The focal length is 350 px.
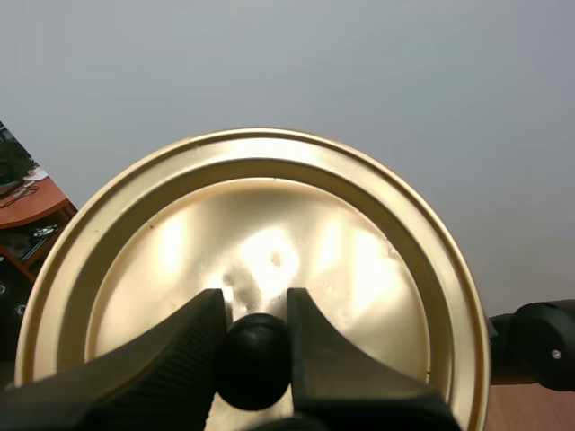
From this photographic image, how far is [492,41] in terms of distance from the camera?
32.8cm

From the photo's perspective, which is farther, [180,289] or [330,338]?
[180,289]

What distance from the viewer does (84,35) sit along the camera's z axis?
1.186ft

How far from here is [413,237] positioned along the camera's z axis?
13.6 centimetres

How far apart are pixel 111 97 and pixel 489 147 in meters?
0.439

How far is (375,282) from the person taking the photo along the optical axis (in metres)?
0.141

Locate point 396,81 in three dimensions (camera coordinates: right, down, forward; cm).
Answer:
(10.7, -13.9, 36.2)

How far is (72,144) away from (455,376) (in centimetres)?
50.0

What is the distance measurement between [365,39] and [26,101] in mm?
402

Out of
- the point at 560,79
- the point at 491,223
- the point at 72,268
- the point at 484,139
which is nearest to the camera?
the point at 72,268

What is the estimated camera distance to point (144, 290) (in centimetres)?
14.1

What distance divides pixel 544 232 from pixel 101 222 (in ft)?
1.683

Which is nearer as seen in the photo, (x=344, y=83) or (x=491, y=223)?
(x=344, y=83)

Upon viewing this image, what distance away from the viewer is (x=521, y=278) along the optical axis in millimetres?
510

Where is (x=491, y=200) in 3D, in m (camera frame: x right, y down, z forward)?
(0.248, -0.018, 0.435)

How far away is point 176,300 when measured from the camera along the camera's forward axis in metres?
0.139

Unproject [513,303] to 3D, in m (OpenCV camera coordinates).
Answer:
(0.346, 0.141, 0.545)

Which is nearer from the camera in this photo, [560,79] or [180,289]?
[180,289]

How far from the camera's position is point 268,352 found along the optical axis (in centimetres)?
10.8

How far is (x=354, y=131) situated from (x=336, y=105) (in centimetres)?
3.8

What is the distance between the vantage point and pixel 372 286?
14.1cm

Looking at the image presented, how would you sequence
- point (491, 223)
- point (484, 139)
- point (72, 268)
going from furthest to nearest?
point (491, 223)
point (484, 139)
point (72, 268)

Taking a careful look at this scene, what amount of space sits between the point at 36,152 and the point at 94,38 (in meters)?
0.200
